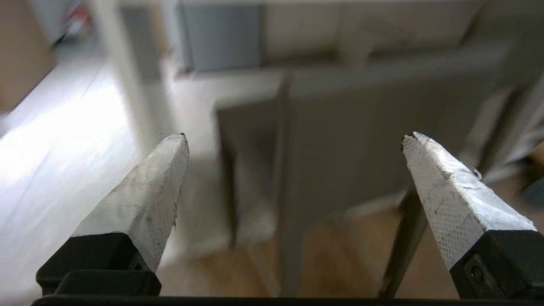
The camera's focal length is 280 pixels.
Need depth of the surface at (257, 244) from the camera. In centimeters, please. Tell me briefly. Maybe 103.3 cm.
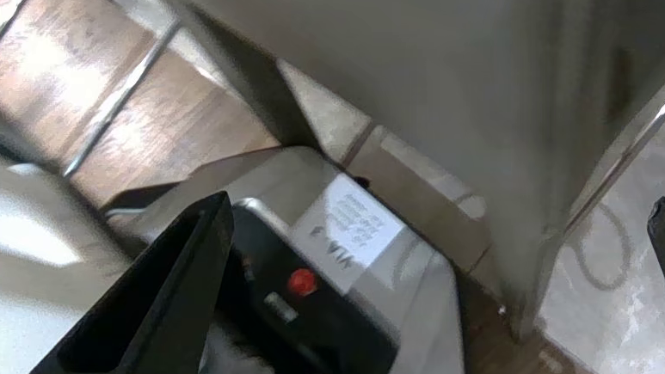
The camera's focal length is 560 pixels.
Need depth of the surface at (43, 291) from the camera. In centimeters, please. Tell me briefly. Maybe 26.2 cm.
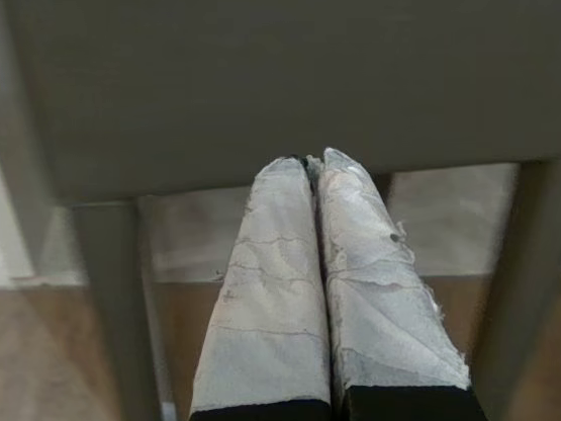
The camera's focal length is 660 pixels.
Need depth of the surface at (47, 393) from the camera. In centimeters, please. Tell me briefly. Maybe 87.7 cm.
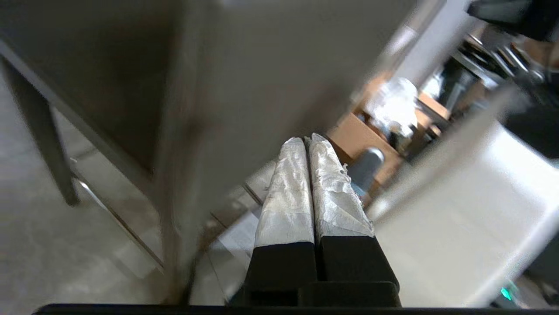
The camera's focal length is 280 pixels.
Need depth of the surface at (50, 248) from the camera. In centimeters, please. Tell me briefly. Maybe 69.6 cm.
